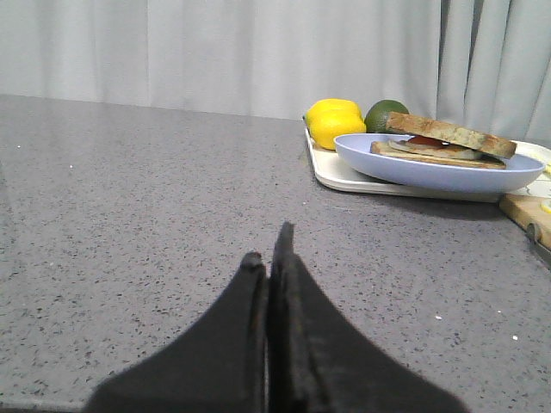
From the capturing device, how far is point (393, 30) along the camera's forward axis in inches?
28.56

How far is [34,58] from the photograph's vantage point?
735 millimetres

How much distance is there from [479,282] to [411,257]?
0.160 feet

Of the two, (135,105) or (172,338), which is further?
(135,105)

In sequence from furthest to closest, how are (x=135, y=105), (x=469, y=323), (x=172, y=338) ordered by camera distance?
(x=135, y=105) → (x=469, y=323) → (x=172, y=338)

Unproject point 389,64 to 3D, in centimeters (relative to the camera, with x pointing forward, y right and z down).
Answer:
(74.9, 20.0, -21.8)

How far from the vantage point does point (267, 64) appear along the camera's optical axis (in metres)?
0.74

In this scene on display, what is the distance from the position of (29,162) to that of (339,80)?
20.11 inches

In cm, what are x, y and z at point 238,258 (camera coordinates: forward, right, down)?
(30.8, -2.8, 5.2)

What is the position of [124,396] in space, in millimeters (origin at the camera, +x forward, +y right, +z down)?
(52, -19, 26)

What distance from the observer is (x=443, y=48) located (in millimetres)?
737

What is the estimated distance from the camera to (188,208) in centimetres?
38.2

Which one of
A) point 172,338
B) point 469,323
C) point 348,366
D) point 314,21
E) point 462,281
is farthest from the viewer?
point 314,21

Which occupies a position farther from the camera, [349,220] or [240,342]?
[349,220]

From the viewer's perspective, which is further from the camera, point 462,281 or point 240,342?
point 462,281

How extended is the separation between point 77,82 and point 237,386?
0.81m

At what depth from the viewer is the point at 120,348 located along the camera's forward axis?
0.22m

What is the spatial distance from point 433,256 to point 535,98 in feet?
1.98

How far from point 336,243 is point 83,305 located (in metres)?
0.19

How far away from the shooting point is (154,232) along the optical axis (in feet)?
1.10

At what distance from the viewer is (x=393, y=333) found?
0.806 ft

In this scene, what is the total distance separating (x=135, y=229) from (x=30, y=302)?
0.337 feet

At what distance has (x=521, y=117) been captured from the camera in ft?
2.59
